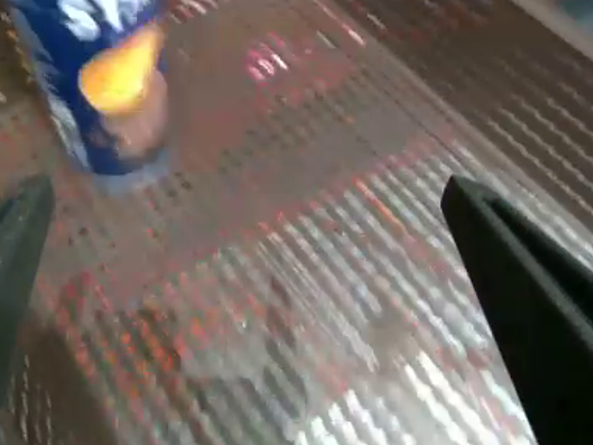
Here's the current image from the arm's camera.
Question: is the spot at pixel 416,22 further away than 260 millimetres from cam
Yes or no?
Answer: yes

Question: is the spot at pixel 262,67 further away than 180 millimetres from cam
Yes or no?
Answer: yes

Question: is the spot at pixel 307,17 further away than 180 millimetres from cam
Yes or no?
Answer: yes

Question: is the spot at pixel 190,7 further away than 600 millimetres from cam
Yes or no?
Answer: no

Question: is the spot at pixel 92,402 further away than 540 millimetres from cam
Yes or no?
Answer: no

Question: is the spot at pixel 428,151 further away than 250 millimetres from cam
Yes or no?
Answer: yes

